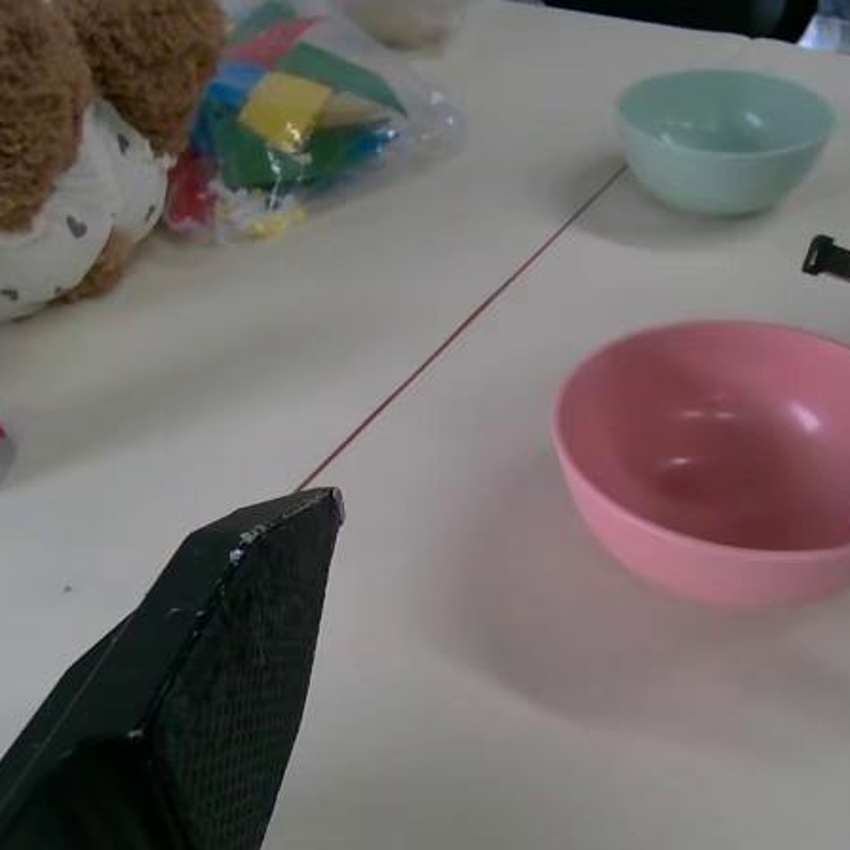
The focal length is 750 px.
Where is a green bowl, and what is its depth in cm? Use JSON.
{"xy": [753, 124], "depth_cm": 46.2}
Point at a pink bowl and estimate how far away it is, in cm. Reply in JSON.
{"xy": [715, 438], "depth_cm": 29.7}
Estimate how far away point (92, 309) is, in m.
0.397
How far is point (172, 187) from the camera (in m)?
0.429
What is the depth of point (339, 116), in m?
0.448
